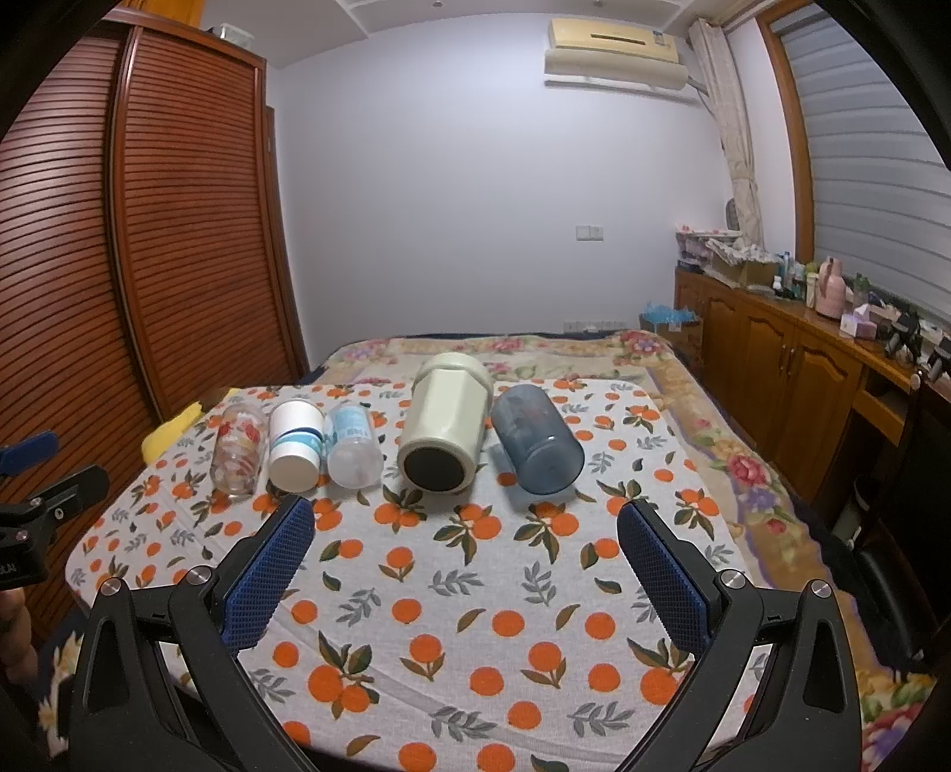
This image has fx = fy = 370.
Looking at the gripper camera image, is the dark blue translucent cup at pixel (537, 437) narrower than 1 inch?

Nope

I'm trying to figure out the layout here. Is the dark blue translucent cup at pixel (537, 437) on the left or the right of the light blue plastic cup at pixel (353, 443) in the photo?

Right

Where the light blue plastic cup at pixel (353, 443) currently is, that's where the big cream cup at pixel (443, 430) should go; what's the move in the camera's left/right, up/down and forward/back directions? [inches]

Left by 3.3 inches / down by 0.6 inches / forward by 0.7 inches

